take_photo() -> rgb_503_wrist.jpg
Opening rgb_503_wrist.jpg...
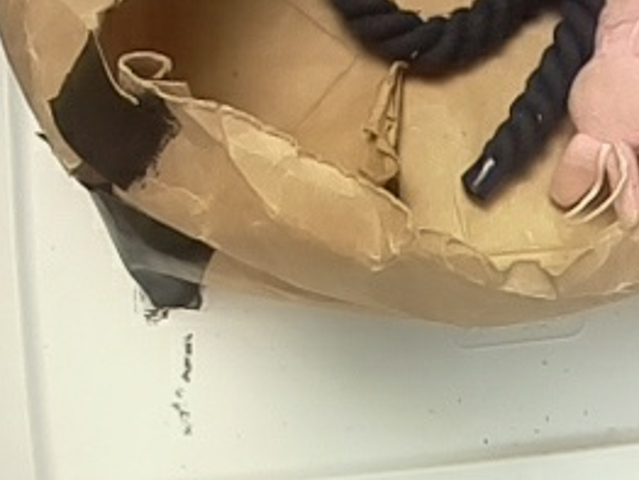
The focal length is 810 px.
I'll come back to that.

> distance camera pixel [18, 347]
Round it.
0.31 m
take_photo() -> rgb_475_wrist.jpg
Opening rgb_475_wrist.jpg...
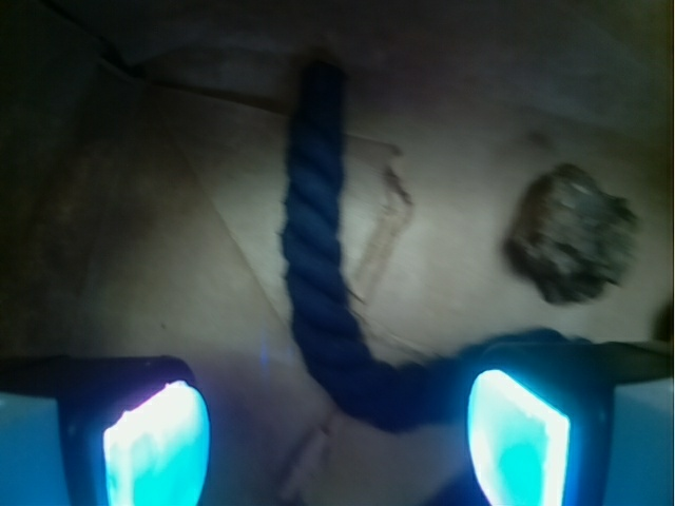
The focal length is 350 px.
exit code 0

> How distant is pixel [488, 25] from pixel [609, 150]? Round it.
0.06 m
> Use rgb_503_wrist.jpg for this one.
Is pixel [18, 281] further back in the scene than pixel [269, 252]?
Yes
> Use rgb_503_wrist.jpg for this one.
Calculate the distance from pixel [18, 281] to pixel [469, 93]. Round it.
0.18 m
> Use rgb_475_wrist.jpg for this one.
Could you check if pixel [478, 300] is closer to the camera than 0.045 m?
No
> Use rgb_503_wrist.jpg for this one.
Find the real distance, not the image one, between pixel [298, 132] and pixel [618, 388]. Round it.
0.15 m
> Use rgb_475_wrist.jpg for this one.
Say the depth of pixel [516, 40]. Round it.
0.09 m
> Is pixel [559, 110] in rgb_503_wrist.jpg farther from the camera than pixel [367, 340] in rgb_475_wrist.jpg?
Yes
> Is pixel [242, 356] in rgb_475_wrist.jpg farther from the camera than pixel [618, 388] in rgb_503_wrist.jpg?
No
